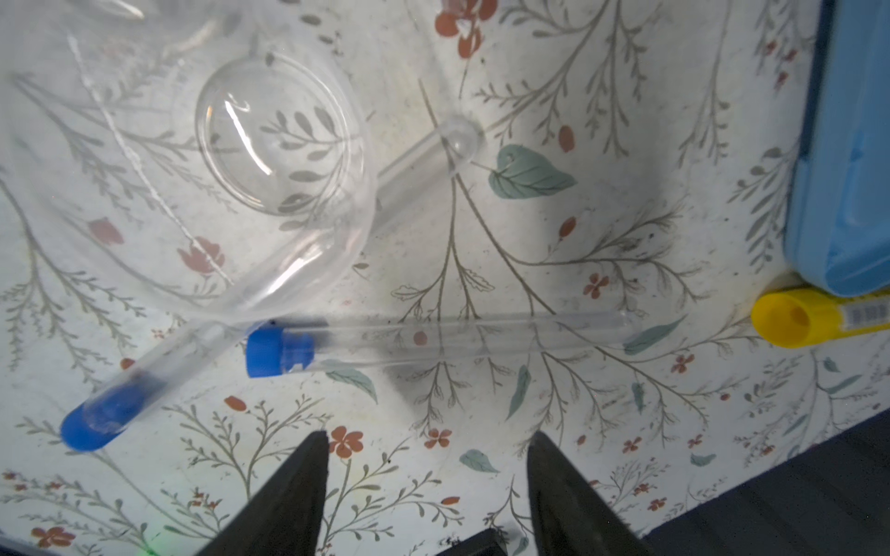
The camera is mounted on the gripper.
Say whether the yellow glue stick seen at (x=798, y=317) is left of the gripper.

nope

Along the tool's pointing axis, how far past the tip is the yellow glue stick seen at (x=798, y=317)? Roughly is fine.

Close to 0.06 m.

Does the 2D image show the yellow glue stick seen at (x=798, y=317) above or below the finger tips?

In the 2D image, the yellow glue stick seen at (x=798, y=317) is above the finger tips.

